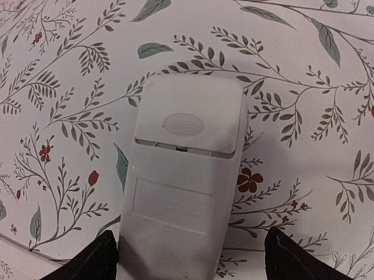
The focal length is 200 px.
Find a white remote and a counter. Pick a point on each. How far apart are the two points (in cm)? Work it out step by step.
White remote: pixel (186, 181), depth ≈ 8.5 cm
Counter: pixel (303, 70), depth ≈ 10.6 cm
Offset across the image ≈ 9.6 cm
Depth offset = 10.6 - 8.5 = 2.1 cm
Distance = √(offset across the image² + depth offset²) = √(9.6² + 2.1²) = 9.8 cm
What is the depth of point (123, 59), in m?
0.119
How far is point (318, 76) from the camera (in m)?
0.104
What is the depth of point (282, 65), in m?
0.108
